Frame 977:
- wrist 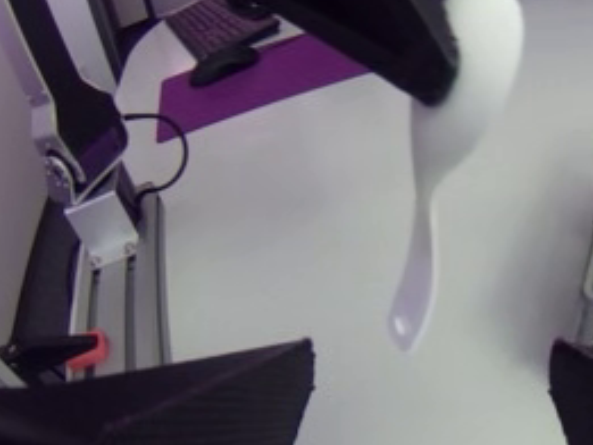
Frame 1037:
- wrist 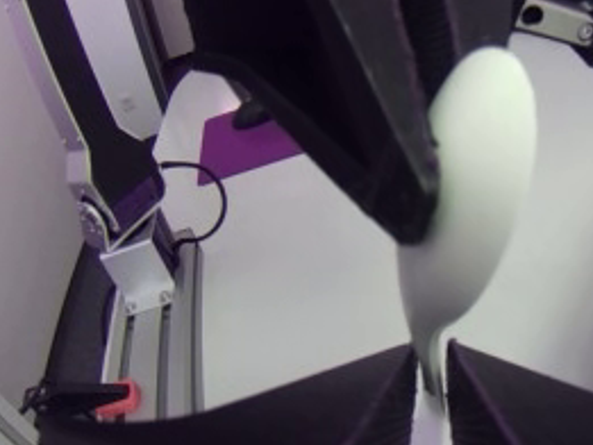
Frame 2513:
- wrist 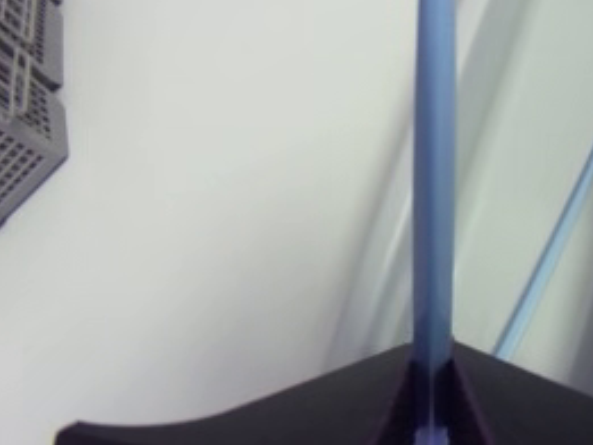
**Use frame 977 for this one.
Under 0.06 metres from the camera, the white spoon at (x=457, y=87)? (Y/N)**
N.

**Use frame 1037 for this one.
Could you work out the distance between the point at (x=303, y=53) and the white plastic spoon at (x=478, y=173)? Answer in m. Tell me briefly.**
~0.056 metres

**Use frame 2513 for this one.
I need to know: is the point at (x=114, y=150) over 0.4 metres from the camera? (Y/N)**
N.

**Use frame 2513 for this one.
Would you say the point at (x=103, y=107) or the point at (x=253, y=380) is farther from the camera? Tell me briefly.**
The point at (x=103, y=107), by depth.

